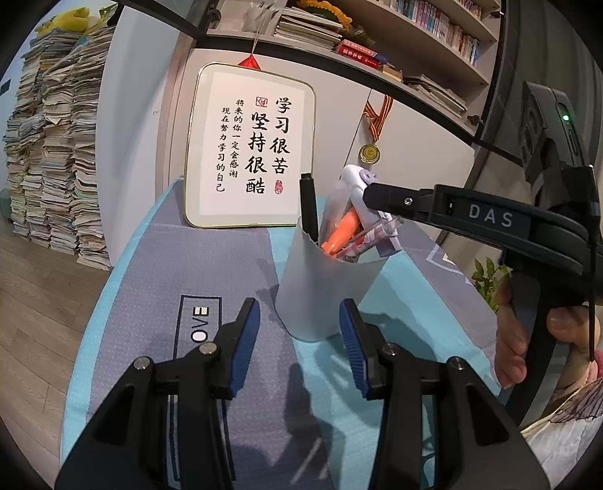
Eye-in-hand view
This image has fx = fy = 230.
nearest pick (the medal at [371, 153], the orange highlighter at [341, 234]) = orange highlighter
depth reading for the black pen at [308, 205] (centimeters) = 15.5
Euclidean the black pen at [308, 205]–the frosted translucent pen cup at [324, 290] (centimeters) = 6.0
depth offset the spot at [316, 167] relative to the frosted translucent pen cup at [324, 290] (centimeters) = 49.5
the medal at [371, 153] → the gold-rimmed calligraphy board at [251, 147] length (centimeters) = 46.0
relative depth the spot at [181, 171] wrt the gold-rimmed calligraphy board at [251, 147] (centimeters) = 28.9
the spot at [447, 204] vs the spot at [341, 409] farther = spot at [341, 409]
